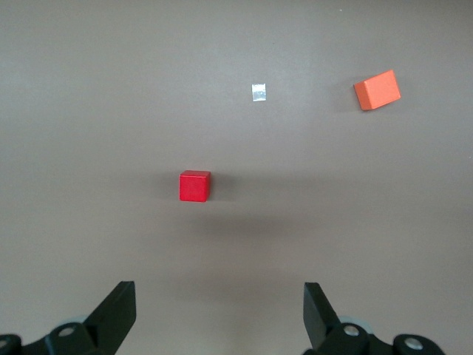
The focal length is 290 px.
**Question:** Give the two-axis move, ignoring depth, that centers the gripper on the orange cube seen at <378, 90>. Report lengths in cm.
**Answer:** Right 23.9cm, up 18.3cm.

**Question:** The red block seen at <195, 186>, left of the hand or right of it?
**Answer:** Left.

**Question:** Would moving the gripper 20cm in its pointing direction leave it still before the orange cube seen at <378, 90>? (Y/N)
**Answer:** Y.

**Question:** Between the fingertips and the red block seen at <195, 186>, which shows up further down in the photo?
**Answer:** The fingertips.

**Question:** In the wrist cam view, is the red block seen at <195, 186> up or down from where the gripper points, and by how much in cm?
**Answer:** Up 2.2cm.

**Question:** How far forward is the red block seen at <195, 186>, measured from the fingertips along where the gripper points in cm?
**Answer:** 34.8cm.

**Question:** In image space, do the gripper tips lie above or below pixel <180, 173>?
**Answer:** Below.

